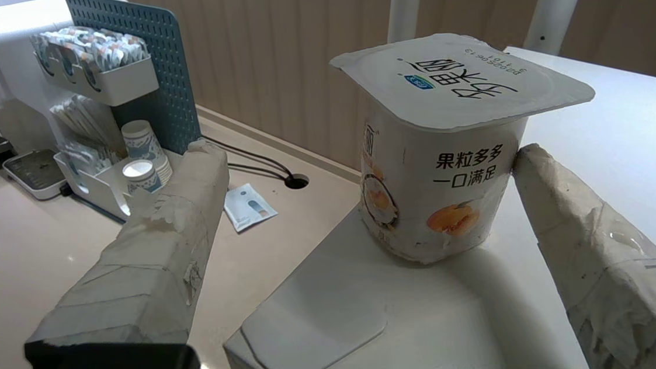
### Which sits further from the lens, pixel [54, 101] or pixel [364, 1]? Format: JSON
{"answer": "pixel [54, 101]"}

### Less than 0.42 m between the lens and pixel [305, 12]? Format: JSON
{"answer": false}

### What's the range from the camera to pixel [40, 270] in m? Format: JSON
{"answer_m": 0.720}

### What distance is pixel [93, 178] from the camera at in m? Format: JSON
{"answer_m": 0.771}

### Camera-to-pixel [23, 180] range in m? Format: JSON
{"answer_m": 0.892}

